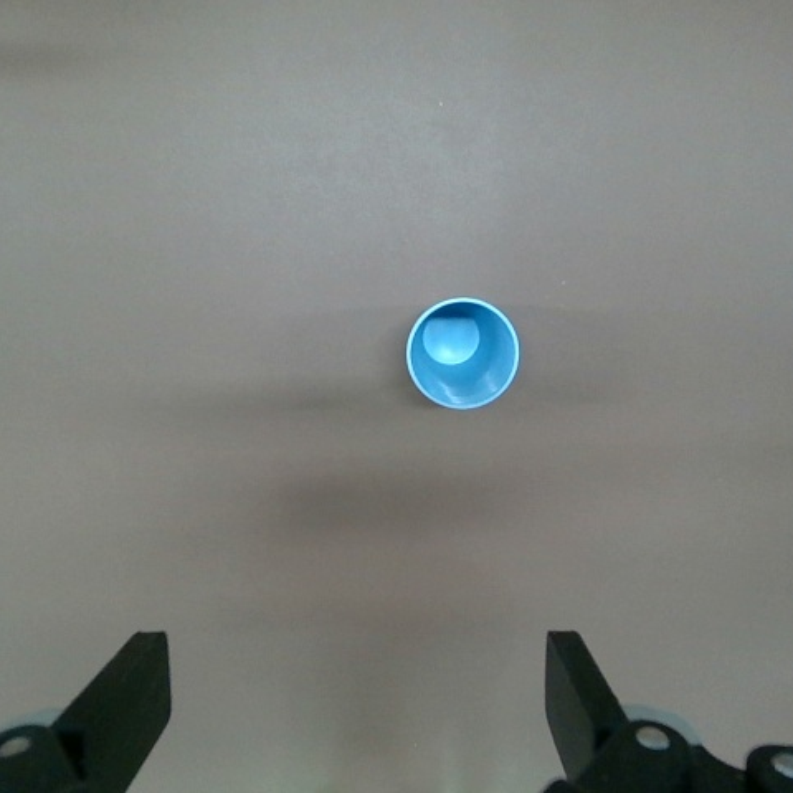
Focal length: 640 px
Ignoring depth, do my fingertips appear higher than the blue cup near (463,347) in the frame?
No.

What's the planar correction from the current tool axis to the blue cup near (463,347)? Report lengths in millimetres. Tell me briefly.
You'd move 62 mm right and 76 mm up.

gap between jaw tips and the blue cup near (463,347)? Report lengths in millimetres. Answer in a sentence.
The gap from the gripper tips to the blue cup near (463,347) is around 388 mm.

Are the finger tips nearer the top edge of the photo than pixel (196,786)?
Yes.

